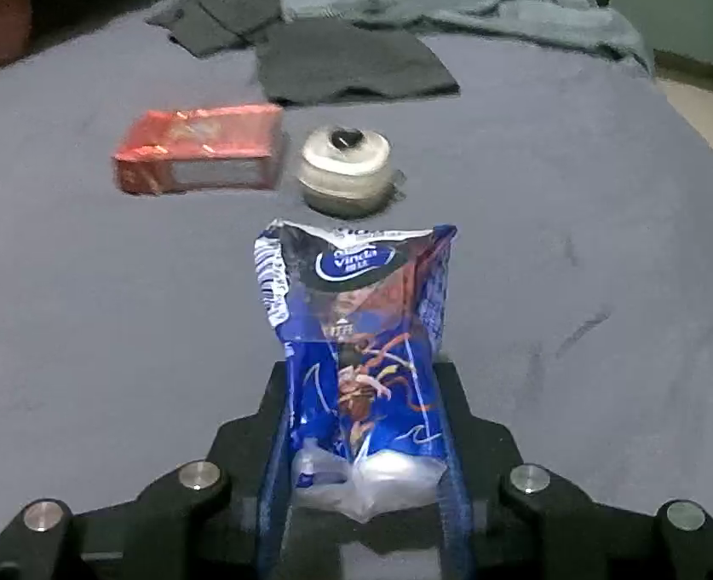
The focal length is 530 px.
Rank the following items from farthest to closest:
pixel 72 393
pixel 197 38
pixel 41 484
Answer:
pixel 197 38
pixel 72 393
pixel 41 484

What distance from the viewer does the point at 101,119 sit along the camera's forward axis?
332 mm

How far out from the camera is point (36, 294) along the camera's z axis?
22.3 cm

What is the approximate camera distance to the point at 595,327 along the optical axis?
216 mm

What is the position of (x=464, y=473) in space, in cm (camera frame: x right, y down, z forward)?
(1.7, 3.0, 8.0)

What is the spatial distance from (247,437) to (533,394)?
137 mm

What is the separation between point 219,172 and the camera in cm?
26.5

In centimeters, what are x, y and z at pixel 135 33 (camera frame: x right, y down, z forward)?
(-22.5, -25.3, 44.9)

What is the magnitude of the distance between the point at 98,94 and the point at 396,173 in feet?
0.840

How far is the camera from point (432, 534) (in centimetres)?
15.8

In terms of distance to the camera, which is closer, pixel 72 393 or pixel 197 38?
pixel 72 393

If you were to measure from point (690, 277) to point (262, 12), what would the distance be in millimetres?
397

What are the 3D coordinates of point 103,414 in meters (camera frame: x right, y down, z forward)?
(-0.098, 0.050, 0.183)

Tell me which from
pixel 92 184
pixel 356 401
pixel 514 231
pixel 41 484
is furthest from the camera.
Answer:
pixel 92 184

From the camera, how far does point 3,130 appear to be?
1.080ft

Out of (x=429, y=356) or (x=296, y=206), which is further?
(x=296, y=206)

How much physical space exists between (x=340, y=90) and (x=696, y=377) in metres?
0.281

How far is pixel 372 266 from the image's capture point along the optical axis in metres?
0.121

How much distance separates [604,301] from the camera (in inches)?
8.89

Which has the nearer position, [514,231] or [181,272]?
[181,272]

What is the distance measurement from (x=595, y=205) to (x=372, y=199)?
131 millimetres

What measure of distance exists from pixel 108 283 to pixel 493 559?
8.50 inches

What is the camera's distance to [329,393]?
0.104 meters
